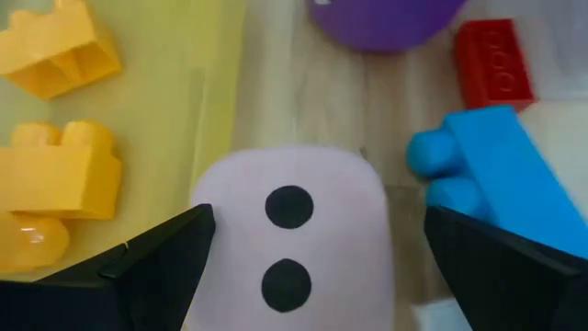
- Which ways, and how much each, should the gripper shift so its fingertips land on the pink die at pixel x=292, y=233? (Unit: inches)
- Left by 0.4 inches, down by 0.0 inches, back by 0.4 inches
